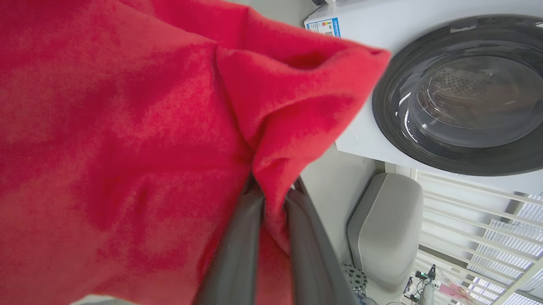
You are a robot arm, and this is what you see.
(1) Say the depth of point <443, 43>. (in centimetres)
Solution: 45 cm
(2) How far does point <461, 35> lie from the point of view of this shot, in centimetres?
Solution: 42 cm
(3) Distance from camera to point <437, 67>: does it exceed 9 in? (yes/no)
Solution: Yes
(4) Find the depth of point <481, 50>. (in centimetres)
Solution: 43 cm
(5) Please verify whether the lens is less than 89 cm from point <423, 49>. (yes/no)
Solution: Yes
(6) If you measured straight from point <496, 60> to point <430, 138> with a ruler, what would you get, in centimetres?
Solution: 24 cm
